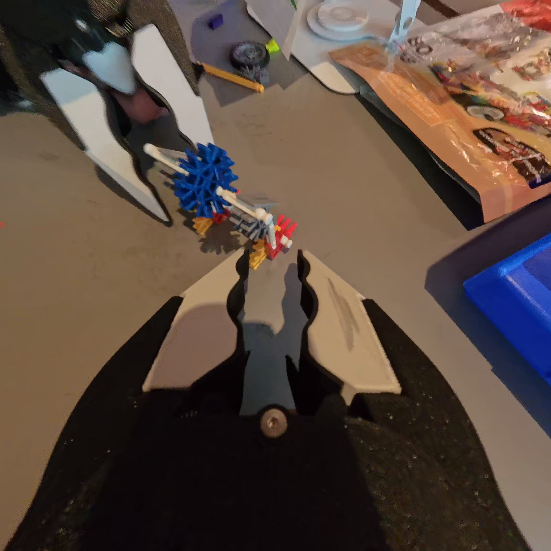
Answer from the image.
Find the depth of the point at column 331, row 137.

Depth: 22.9 cm.

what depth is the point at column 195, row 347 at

Around 7.3 cm.

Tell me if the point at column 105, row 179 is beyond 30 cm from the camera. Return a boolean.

False

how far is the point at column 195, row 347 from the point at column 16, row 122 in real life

My estimate is 35.2 cm.

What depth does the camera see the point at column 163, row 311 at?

Maybe 8.7 cm.

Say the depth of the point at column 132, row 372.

Close to 6.5 cm.

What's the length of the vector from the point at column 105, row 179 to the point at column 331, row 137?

approx 21.8 cm

